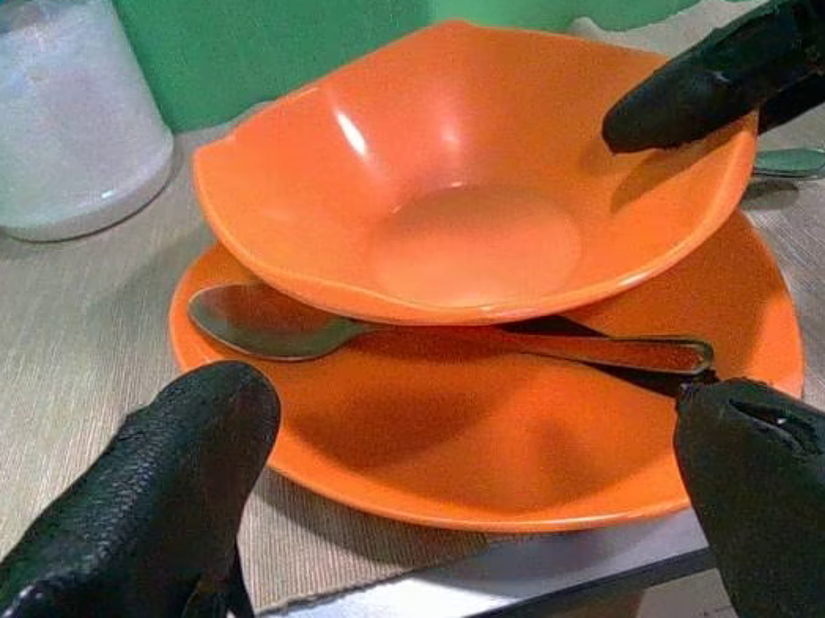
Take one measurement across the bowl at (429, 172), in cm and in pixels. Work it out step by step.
Real size ≈ 18.2 cm
Edge pixels: (196, 172), (750, 172)
Size in pixels = 750 - 196 = 554 px
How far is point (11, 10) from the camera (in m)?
0.27
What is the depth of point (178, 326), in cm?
23.8
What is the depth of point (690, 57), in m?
0.20
